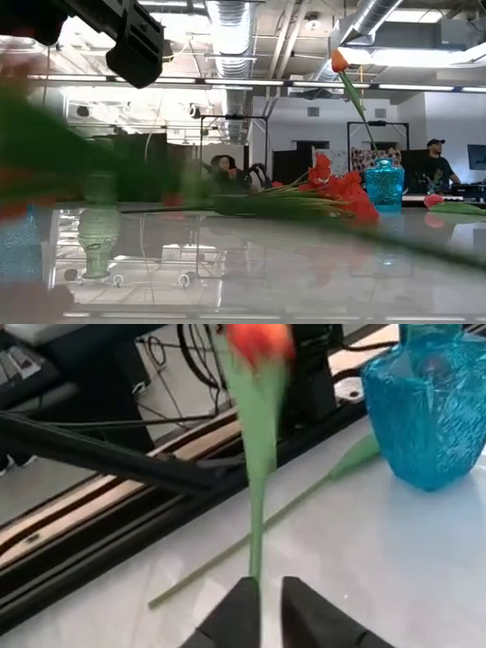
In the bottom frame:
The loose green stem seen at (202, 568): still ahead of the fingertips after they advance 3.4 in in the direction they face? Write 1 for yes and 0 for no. 1
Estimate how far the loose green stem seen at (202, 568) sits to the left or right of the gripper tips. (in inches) left 1.3
